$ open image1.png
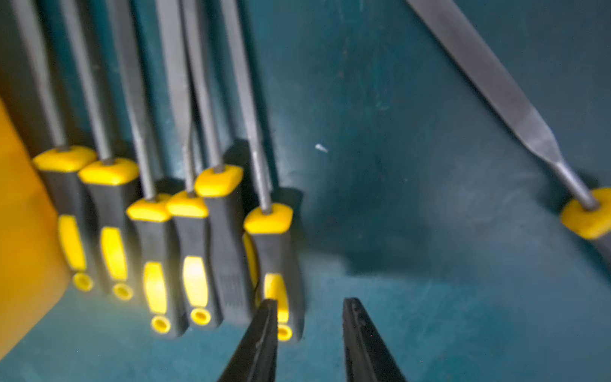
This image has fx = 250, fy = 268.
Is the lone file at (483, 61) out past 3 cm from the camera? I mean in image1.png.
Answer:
yes
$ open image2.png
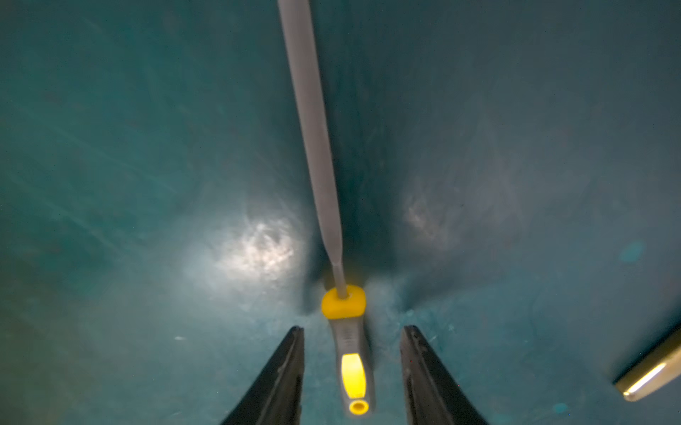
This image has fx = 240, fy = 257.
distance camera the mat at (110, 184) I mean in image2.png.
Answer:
It's roughly 8.3 cm from the lens.
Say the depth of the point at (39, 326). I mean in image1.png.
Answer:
About 14.4 cm.
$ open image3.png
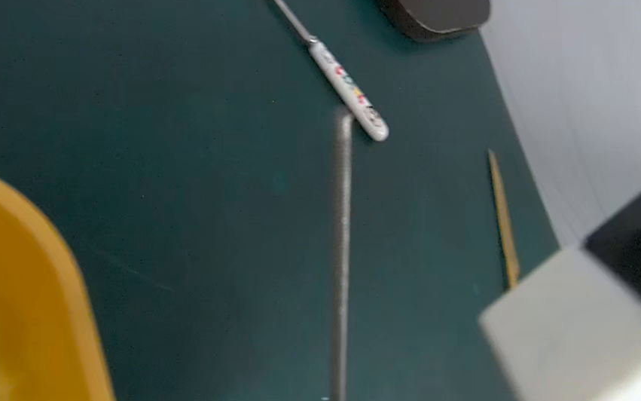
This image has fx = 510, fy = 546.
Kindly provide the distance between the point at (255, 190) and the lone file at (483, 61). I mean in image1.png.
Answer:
Looks like 8.4 cm.
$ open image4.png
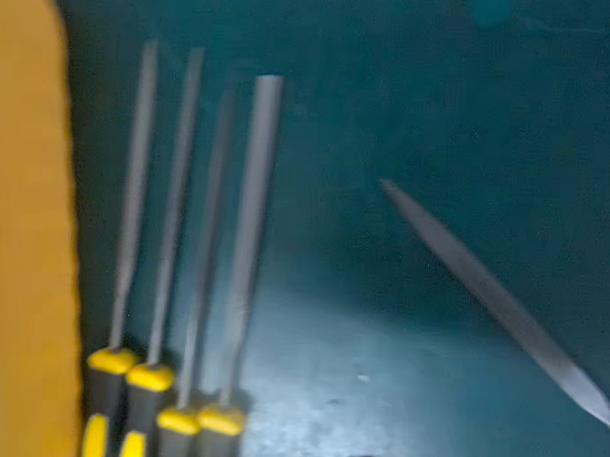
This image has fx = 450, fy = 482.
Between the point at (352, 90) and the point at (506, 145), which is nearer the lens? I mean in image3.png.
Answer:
The point at (352, 90) is closest.
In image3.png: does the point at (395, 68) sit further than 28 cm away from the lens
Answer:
yes
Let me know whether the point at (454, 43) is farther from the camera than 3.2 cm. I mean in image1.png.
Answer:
yes
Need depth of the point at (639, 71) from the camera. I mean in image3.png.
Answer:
It's 50.7 cm away.
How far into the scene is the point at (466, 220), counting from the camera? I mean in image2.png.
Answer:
It's about 9.1 cm away.
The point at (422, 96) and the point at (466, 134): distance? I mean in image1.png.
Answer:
I'd say 2.0 cm.
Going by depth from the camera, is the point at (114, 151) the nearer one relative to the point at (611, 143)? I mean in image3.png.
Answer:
yes
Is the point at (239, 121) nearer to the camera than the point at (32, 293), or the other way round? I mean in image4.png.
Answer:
It looks like the point at (32, 293) is nearer.
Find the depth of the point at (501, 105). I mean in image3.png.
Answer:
It's about 55.7 cm away.
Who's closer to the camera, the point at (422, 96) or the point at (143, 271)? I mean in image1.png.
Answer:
That's the point at (422, 96).
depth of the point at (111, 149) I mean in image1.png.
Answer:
It's 9.3 cm away.
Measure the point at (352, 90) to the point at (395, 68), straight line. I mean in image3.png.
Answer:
Estimated: 8.0 cm.
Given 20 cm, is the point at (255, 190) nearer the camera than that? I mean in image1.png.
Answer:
yes
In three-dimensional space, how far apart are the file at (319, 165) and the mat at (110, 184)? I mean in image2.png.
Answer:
Close to 7.4 cm.
